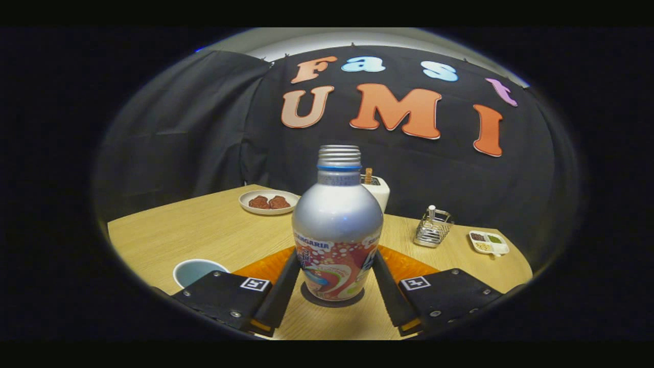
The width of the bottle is 6cm.
